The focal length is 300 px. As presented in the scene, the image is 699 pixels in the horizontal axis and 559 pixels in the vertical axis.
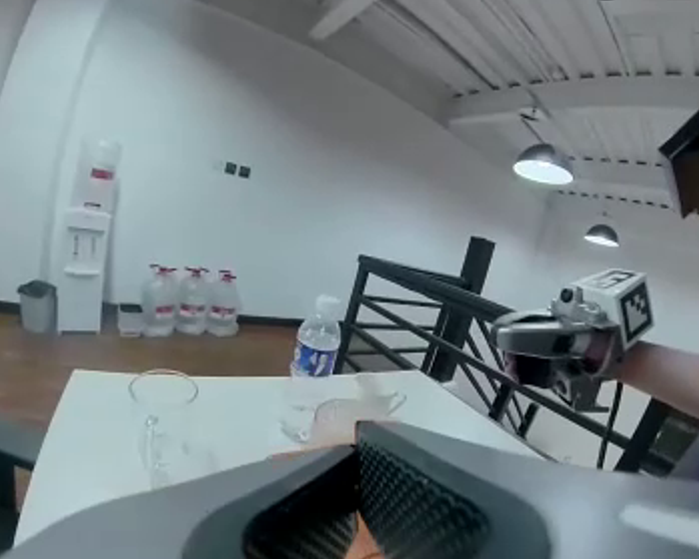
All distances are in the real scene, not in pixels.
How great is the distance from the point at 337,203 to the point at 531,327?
9.048 ft

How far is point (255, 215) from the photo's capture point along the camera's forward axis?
2.546m

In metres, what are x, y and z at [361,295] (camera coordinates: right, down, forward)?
(0.069, 0.091, 1.711)

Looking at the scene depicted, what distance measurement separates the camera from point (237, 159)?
2363 millimetres

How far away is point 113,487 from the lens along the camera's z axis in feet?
0.806

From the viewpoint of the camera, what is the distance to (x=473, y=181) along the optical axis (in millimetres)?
3784

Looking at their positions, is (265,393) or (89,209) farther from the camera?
(89,209)

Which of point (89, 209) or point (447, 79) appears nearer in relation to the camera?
point (89, 209)

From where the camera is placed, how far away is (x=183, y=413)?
0.310 metres

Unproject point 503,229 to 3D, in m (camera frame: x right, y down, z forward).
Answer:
(2.362, -0.769, 4.332)

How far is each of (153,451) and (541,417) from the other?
14.492ft

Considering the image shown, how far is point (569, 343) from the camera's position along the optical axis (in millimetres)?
263

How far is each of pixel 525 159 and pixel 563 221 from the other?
12.114ft

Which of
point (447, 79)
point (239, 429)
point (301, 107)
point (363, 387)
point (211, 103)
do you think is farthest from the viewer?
point (447, 79)

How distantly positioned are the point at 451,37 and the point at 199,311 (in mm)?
3170

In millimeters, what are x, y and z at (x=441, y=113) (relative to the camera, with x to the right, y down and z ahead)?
(1092, -1969, 3251)

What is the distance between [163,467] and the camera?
0.992 ft

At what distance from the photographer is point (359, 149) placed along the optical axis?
288.1 centimetres

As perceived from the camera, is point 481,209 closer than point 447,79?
No

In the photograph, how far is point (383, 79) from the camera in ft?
9.183

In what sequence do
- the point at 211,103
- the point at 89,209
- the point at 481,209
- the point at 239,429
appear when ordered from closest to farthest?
the point at 239,429
the point at 89,209
the point at 211,103
the point at 481,209

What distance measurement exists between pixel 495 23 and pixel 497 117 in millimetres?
1131

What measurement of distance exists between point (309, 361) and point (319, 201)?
100.44 inches
